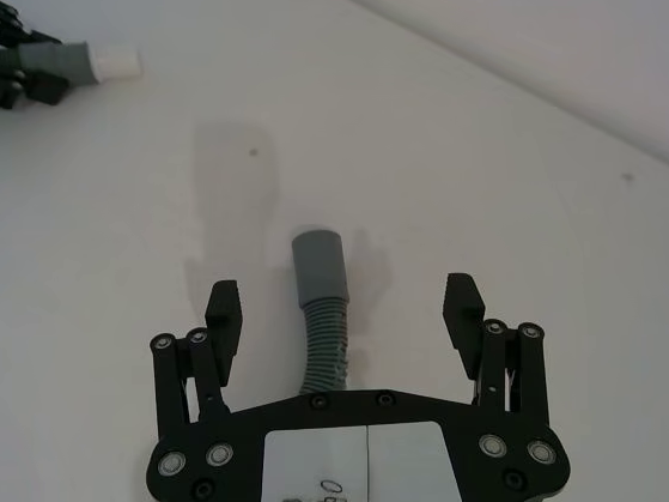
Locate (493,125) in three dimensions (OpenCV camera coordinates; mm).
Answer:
(126, -100, 375)

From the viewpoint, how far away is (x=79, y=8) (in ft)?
1.178

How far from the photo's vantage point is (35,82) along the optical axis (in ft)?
1.032

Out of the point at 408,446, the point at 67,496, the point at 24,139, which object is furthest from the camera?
the point at 24,139

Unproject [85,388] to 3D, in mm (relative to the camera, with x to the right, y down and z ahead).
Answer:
(-133, 74, 248)

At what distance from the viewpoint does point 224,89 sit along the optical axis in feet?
1.139

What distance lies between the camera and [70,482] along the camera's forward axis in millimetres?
228

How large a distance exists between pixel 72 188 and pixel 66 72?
94 millimetres

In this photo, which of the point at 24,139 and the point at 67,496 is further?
the point at 24,139

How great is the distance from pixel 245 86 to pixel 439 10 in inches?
7.66

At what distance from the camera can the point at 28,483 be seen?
222 mm

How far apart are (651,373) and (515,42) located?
286 millimetres

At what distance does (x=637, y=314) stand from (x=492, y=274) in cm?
10.9

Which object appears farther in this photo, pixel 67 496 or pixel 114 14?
pixel 114 14

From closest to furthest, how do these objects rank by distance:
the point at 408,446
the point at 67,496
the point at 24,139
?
the point at 408,446 < the point at 67,496 < the point at 24,139

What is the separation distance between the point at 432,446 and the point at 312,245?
0.628 feet

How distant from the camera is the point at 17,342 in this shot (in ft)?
0.822

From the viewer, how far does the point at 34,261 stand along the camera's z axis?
0.897ft

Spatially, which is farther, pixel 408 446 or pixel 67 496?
pixel 67 496

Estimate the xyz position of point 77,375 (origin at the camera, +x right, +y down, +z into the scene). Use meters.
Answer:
(-0.139, 0.067, 0.250)

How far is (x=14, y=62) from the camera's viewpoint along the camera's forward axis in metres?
0.307

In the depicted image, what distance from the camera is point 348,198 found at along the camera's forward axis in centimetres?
32.4

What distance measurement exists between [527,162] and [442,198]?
0.275ft
